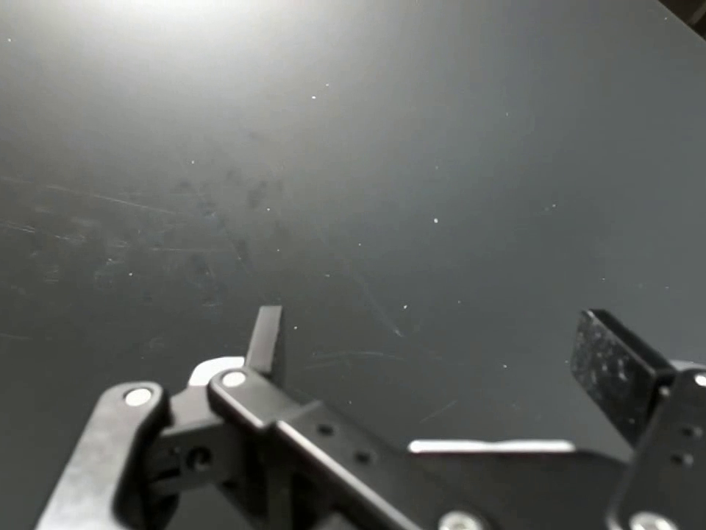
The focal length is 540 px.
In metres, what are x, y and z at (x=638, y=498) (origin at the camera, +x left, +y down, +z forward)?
(-0.039, 0.032, 0.075)

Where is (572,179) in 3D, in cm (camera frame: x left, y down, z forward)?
(-13.9, -5.4, 34.9)

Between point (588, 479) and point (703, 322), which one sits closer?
point (588, 479)

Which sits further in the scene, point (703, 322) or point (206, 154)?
point (206, 154)

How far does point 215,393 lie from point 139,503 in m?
0.030

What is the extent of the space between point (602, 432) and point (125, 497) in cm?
30.7

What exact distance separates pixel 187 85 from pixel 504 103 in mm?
220

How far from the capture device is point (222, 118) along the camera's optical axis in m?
0.377

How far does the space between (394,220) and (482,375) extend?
111mm

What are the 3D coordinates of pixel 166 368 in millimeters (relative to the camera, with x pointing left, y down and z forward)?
(123, 68, 350)

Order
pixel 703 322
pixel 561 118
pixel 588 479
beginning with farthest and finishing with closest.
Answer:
1. pixel 561 118
2. pixel 703 322
3. pixel 588 479

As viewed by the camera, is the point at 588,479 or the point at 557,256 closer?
the point at 588,479

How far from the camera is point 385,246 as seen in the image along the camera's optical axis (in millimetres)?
352

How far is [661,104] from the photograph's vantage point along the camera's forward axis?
35.2 cm

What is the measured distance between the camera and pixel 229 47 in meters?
0.386

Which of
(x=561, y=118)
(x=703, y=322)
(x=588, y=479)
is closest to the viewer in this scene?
(x=588, y=479)

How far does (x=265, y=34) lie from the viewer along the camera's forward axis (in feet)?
1.263

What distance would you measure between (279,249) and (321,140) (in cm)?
7.9

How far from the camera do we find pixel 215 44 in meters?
0.387

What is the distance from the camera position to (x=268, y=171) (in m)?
0.367

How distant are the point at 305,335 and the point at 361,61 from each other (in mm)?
192

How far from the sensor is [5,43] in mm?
402

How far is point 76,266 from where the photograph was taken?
36.7 centimetres
